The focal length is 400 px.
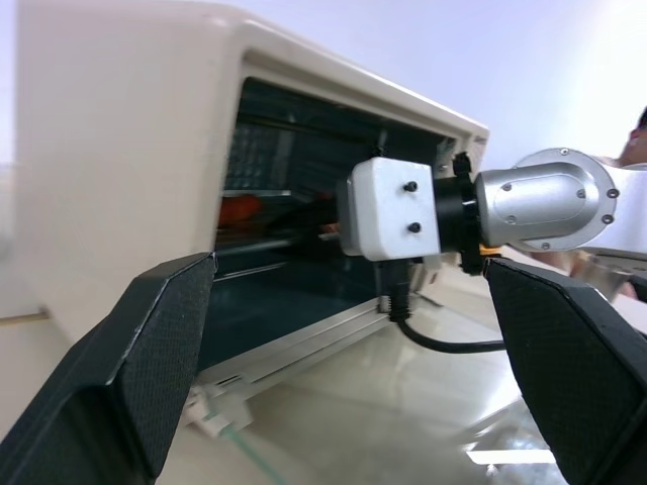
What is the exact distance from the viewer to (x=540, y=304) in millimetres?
79

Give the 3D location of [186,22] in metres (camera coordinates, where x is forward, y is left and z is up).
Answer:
(0.147, 0.051, 0.083)

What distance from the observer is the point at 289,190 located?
1.415 feet

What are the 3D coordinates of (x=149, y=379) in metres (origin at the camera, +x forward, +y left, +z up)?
(0.065, 0.029, -0.022)

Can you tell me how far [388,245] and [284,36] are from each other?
101mm

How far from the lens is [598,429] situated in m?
0.063

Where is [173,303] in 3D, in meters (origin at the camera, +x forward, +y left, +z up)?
(0.075, 0.028, -0.011)

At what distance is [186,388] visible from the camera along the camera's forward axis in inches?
3.18

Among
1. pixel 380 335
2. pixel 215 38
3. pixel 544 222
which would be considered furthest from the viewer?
pixel 380 335

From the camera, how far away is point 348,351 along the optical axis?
301 millimetres

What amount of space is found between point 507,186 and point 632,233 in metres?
0.073

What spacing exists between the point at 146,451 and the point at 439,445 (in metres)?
0.231

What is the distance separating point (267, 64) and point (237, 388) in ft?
0.565

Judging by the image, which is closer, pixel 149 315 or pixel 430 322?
pixel 149 315

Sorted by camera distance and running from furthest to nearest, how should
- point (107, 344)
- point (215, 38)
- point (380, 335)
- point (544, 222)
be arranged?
point (380, 335)
point (544, 222)
point (215, 38)
point (107, 344)

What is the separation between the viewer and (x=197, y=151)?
15.3 cm

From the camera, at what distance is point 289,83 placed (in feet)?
0.552

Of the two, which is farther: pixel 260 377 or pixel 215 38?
pixel 260 377

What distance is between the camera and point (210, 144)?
0.498 feet

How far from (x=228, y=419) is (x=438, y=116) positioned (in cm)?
22.9

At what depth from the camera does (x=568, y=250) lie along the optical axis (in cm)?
21.7
